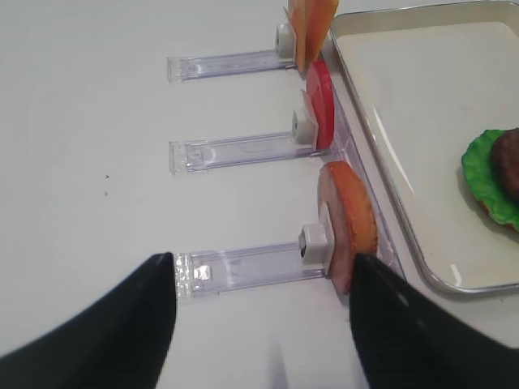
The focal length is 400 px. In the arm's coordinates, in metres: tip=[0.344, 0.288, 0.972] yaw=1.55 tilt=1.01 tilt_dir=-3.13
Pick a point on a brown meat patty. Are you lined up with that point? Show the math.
Brown meat patty: at (505, 149)
Spot straight below the gripper: (277, 383)
Gap right in the image ≈ 0.195 m
Gap up in the image ≈ 0.161 m
Image right, in the arm's axes = (cos(yaw), sin(yaw)) = (cos(1.55), sin(1.55)) = (0.021, 1.000)
Image up, in the arm's axes = (-sin(yaw), cos(yaw)) = (-1.000, 0.021)
Move = gap right * image right + gap up * image up = 0.195 * (0.021, 1.000) + 0.161 * (-1.000, 0.021) = (-0.157, 0.198) m
Target = tip + move = (0.344, 0.288) + (-0.157, 0.198) = (0.187, 0.486) m
Distance to move = sqrt((-0.157)^2 + 0.198^2) = 0.253 m
Lined up (within 0.02 m)? 0.253 >= 0.02, so no
